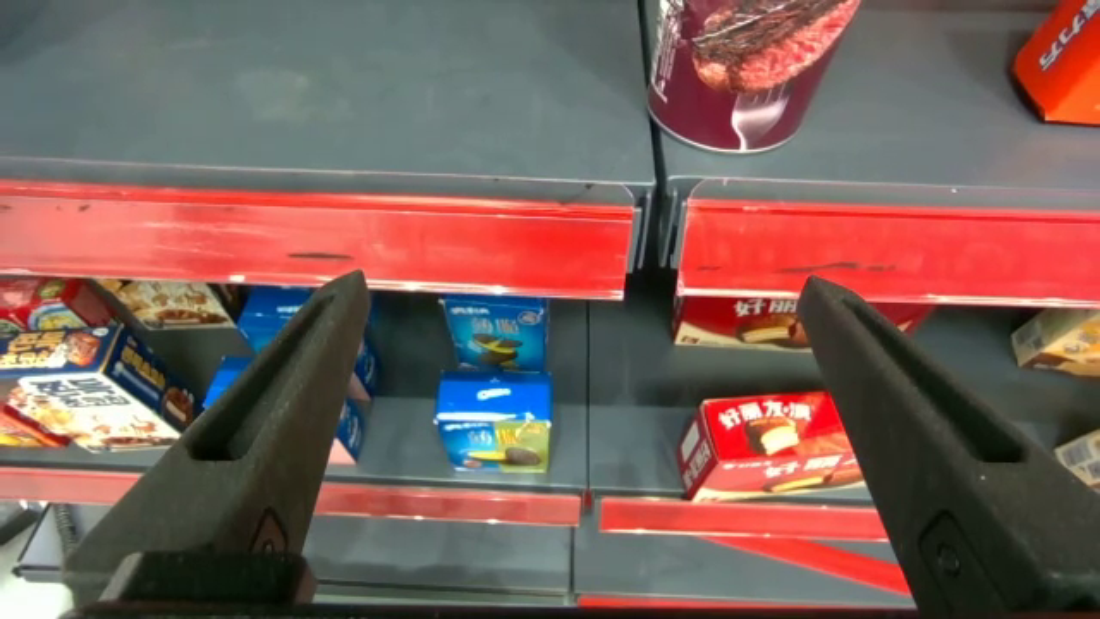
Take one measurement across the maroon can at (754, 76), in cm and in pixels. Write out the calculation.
True span ≈ 5.9 cm
Opposite edges: (652, 76), (820, 76)
Apparent span = 820 - 652 = 168 px
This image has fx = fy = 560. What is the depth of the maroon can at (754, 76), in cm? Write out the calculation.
Depth = focal length · true span / apparent span = 560 · 5.9 / 168 = 19.7 cm
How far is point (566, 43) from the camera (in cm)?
26.5
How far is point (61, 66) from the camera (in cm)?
26.1
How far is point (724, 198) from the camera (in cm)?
21.1
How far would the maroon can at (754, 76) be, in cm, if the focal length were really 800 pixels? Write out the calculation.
Depth = focal length · true span / apparent span = 800 · 5.9 / 168 = 28.1 cm
